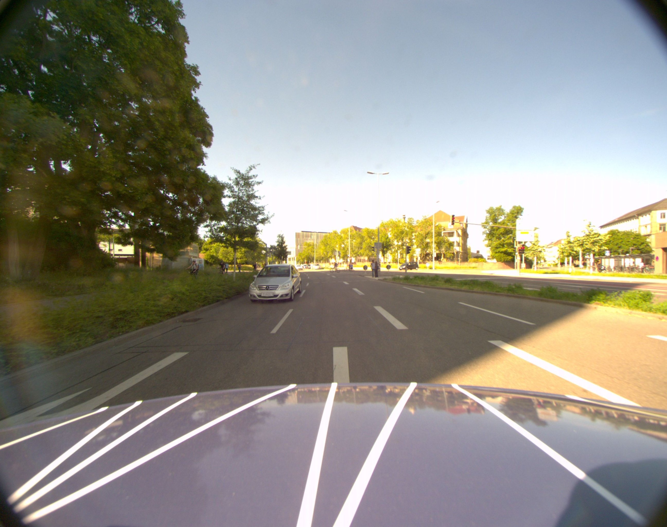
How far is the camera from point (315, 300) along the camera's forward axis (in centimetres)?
1062

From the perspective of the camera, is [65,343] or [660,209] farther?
[660,209]

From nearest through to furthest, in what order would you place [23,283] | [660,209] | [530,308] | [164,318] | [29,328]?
[29,328]
[164,318]
[530,308]
[23,283]
[660,209]

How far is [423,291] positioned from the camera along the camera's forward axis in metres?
12.4

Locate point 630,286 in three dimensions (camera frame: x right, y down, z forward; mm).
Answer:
(16907, 1146, 13391)

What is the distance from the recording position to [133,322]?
563 centimetres

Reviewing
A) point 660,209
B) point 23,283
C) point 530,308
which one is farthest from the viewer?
point 660,209

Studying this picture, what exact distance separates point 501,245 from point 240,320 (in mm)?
93688

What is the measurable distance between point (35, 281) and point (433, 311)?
1845cm

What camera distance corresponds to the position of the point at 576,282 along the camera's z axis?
16.0 meters

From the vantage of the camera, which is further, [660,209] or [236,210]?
[660,209]

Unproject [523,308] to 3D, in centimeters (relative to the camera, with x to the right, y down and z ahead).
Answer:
(613, 138, 760)

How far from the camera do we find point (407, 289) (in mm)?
13683

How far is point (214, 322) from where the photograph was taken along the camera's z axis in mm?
7045

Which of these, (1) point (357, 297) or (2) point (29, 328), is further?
(1) point (357, 297)

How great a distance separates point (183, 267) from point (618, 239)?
124 metres

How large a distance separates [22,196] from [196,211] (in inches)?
316

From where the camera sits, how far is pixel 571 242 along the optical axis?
30.3 m

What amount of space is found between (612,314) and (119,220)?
29445mm

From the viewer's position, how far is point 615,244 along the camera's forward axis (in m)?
78.6

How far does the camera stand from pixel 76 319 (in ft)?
15.5

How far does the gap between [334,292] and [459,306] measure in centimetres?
675

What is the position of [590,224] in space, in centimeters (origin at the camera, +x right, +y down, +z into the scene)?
(2642, -429, 2416)
